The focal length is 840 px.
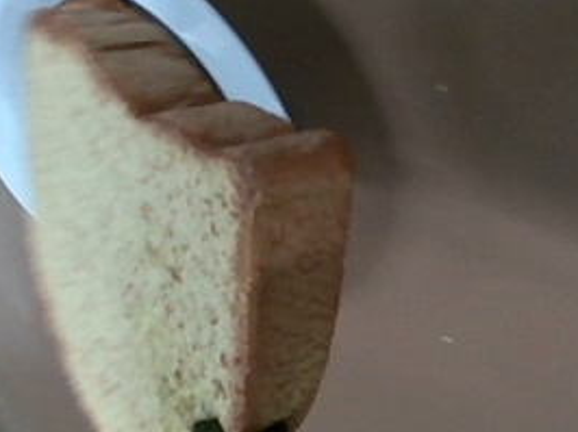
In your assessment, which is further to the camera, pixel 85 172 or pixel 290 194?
pixel 85 172

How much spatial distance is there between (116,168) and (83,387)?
67 mm

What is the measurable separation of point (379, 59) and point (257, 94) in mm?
49

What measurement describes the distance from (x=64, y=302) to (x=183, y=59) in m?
0.072

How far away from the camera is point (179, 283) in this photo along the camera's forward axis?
16.1 centimetres

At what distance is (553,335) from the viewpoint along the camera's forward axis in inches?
14.06

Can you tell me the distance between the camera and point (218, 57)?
32.5 centimetres

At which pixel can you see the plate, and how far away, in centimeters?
(1, 16), 39.9 centimeters

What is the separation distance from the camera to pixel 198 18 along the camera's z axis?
31.5 centimetres

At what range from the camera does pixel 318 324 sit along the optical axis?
15.4 cm

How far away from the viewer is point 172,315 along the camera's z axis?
16.5 cm

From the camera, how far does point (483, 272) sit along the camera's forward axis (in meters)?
0.357

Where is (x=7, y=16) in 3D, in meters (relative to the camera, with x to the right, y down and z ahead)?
(-0.135, -0.096, 0.398)

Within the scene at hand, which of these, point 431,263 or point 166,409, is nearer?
point 166,409

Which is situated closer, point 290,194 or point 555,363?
point 290,194

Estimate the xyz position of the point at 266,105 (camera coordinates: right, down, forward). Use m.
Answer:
(-0.009, -0.043, 0.323)

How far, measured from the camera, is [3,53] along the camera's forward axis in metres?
0.418

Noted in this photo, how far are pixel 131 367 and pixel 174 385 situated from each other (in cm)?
2.2
